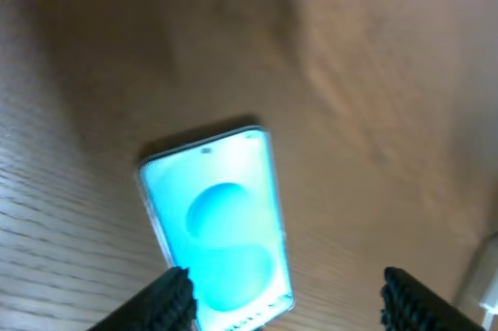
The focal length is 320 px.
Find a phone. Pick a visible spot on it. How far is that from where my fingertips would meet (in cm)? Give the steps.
Where the fingertips would meet: pixel (291, 285), depth ≈ 9.5 cm
Phone: pixel (209, 179), depth ≈ 16.9 cm
Forward = object depth - fingertip depth = 16.9 - 9.5 = 7.4 cm
Right of the fingertips ≈ -4.5 cm
Down from the fingertips ≈ -3.1 cm
Distance = √(forward² + right² + down²) = √(7.4² + (-4.5)² + (-3.1)²) = 9.2 cm
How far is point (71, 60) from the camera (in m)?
0.126
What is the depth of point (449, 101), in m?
0.305
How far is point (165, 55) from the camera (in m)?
0.146
